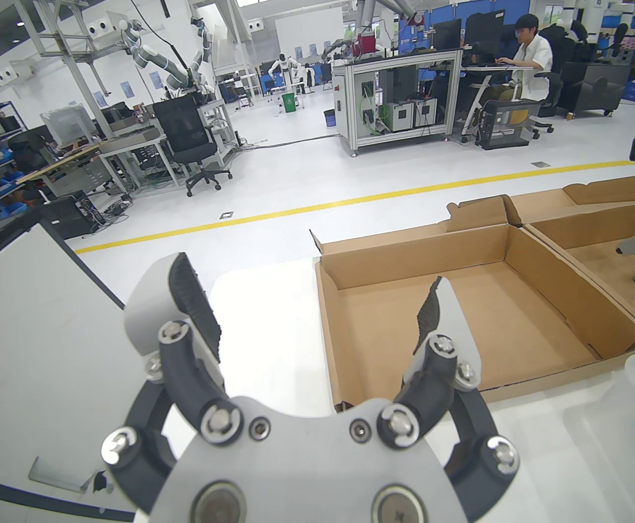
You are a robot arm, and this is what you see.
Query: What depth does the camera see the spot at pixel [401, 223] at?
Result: 70.6 in.
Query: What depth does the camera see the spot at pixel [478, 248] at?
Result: 15.0 in.
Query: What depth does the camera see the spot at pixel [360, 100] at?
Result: 105.0 in.
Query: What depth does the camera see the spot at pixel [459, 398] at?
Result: 2.9 in.
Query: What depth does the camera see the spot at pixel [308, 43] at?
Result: 206.3 in.
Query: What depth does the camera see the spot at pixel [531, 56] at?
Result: 88.1 in.
